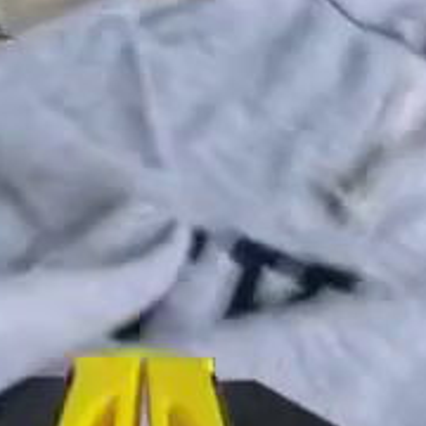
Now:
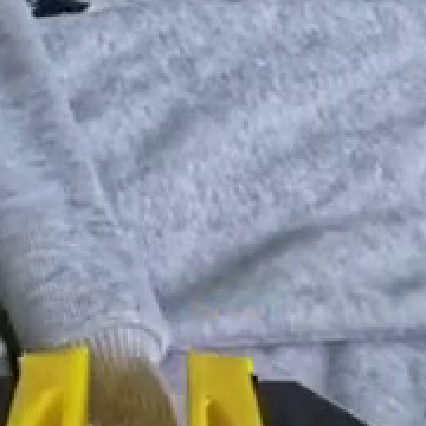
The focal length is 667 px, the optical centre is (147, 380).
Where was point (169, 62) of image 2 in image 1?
out of view
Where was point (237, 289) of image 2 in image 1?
out of view
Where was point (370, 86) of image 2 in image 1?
out of view
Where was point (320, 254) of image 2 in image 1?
out of view
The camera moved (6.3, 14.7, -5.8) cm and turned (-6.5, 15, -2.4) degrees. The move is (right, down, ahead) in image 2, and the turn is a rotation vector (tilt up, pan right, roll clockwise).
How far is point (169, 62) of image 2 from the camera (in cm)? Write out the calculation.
In image 1: out of view, so can't triangulate
Estimated depth ≈ 34.3 cm
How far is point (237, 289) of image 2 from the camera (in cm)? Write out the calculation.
In image 1: out of view, so can't triangulate
Estimated depth ≈ 25.7 cm
